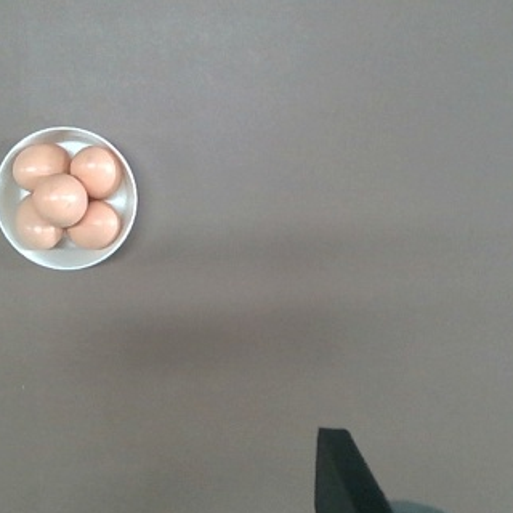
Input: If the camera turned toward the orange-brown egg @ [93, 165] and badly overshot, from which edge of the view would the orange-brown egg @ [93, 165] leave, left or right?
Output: right
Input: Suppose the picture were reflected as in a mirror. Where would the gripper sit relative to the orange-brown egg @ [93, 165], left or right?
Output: left
